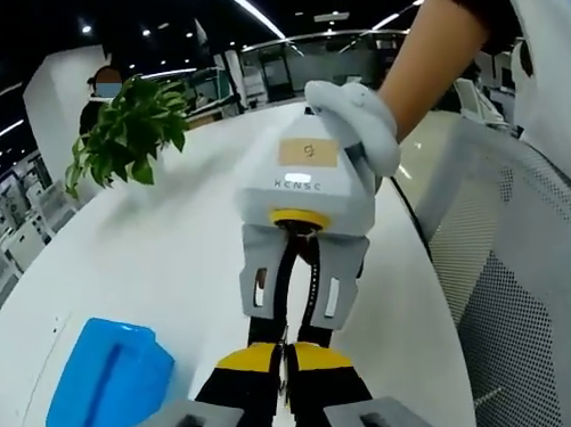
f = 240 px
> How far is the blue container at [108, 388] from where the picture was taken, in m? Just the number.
0.162
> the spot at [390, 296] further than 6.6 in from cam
yes
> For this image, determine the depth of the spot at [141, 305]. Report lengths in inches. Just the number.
10.8
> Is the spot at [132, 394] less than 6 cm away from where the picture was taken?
no
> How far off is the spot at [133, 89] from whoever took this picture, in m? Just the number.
0.480
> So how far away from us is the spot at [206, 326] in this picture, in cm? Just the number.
23.6
